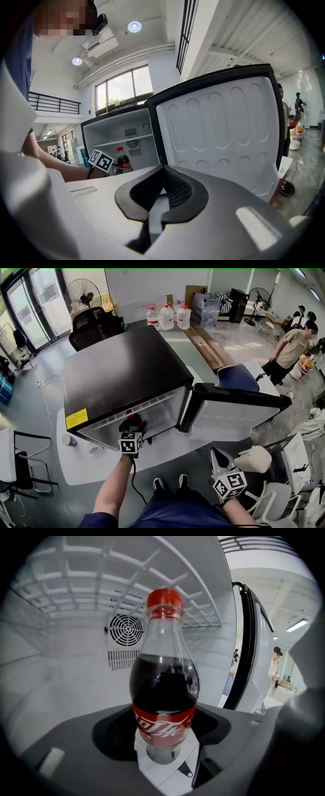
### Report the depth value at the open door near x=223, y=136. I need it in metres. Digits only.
0.17

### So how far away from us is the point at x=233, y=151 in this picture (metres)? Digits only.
0.16

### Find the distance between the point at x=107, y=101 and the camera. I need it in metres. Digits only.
3.48

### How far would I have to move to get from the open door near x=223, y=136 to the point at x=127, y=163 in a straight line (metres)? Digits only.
0.41

